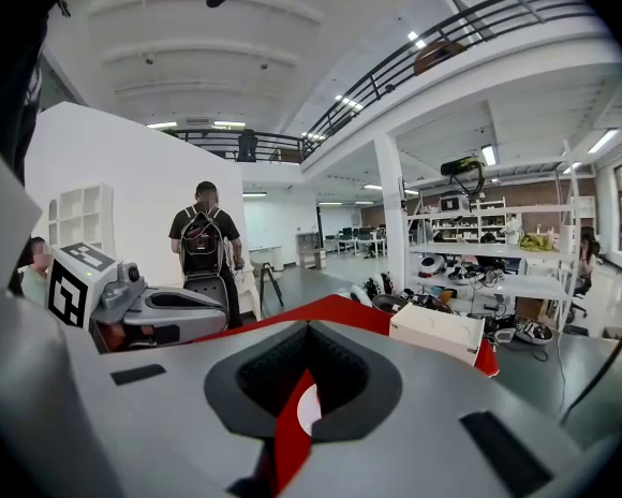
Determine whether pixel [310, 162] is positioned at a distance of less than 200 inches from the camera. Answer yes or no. Yes
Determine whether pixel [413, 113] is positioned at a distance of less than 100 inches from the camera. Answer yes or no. Yes
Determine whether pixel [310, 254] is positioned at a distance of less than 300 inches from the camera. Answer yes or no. Yes
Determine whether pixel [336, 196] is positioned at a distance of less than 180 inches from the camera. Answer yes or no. No
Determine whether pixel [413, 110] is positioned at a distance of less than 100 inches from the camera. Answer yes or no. Yes
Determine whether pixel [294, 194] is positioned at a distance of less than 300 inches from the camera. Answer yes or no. Yes
